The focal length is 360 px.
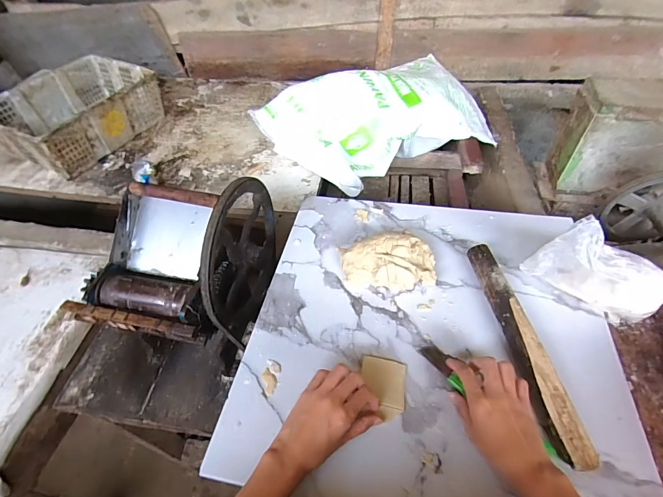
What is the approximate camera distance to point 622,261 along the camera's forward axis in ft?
1.573

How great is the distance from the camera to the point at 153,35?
1.464m

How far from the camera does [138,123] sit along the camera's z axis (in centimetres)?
126.7

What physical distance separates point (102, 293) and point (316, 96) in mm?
790

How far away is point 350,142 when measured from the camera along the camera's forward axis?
3.604 feet

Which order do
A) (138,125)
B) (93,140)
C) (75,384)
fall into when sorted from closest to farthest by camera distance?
(75,384) < (93,140) < (138,125)

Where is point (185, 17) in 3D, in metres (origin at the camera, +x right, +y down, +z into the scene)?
(-0.573, -0.908, 1.412)

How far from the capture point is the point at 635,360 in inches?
18.78

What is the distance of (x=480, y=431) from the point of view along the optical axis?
1.227 feet

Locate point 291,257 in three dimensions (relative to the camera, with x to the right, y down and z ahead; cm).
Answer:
(-6.9, 1.6, 62.2)

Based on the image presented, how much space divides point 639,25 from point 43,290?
2.107 m

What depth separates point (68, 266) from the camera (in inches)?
37.16

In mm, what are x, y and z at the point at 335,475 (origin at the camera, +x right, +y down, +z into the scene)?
(4, 252, 398)

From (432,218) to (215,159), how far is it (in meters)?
0.801

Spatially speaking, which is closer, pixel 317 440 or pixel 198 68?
pixel 317 440

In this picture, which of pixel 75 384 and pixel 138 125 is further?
pixel 138 125

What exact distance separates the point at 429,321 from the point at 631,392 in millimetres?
253

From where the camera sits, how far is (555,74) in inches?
58.10

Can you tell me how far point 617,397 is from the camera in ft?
1.435

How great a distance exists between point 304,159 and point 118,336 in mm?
690

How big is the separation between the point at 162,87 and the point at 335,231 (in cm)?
128.1

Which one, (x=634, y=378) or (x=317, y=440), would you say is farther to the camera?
(x=634, y=378)

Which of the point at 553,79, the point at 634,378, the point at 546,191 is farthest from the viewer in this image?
the point at 553,79
